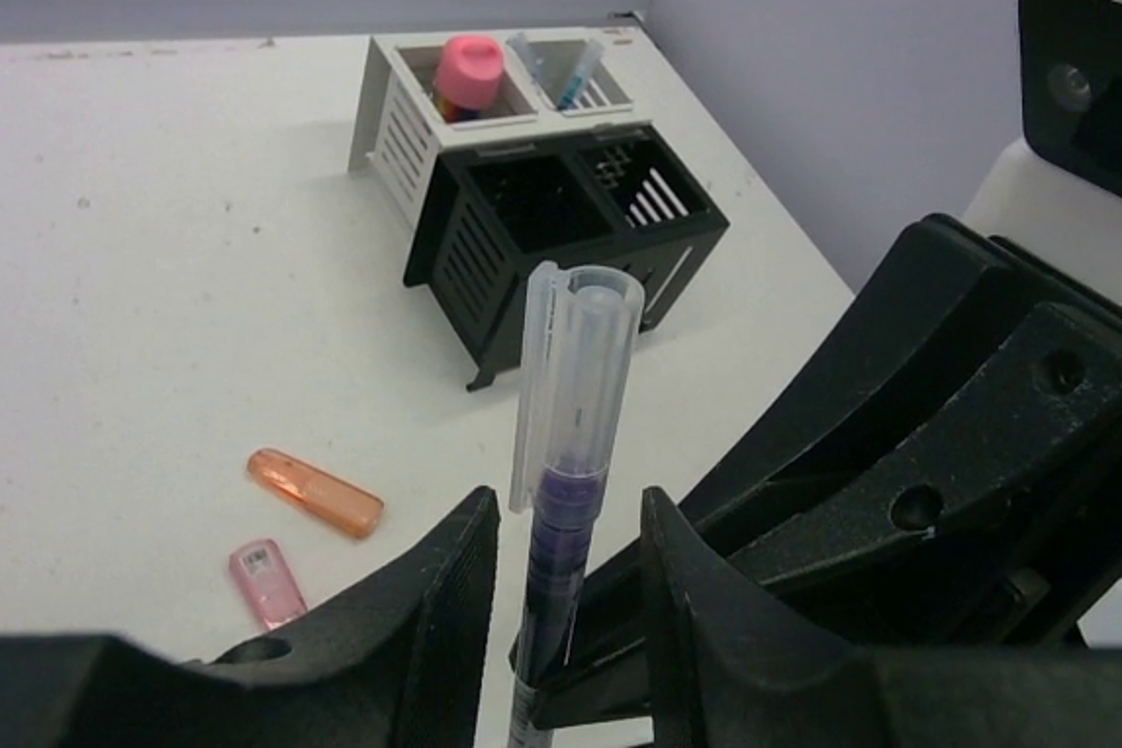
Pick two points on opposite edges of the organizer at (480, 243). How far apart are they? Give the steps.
Real size ≈ 22.6 cm
Edges: (420, 285), (701, 188)
Size in pixels = sqrt((701 - 420)^2 + (285 - 188)^2) = 297 px
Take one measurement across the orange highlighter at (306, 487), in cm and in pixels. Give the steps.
Real size ≈ 8.7 cm
Edges: (249, 459), (377, 523)
Size in pixels = sqrt((377 - 249)^2 + (523 - 459)^2) = 143 px
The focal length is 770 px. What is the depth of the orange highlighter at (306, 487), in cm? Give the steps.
Distance from the camera = focal length * real size / size in pixels = 770 * 8.7 / 143 = 46.8 cm
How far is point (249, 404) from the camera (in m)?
0.487
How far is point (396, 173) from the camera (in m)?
0.577
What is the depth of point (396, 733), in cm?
7.0
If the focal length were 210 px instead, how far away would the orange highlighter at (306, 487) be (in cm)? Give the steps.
Distance from the camera = focal length * real size / size in pixels = 210 * 8.7 / 143 = 12.8 cm
